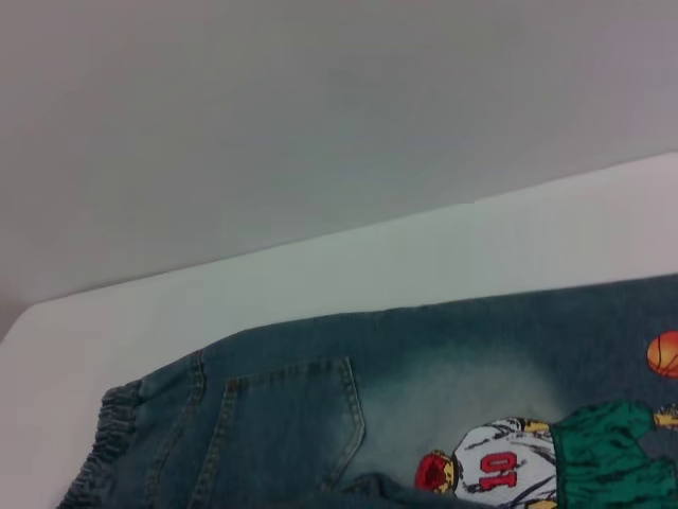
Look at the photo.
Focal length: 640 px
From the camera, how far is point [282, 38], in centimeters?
approximately 42.8 centimeters

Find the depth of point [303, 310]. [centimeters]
approximately 53.4 centimeters

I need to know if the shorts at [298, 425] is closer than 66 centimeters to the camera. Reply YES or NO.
YES

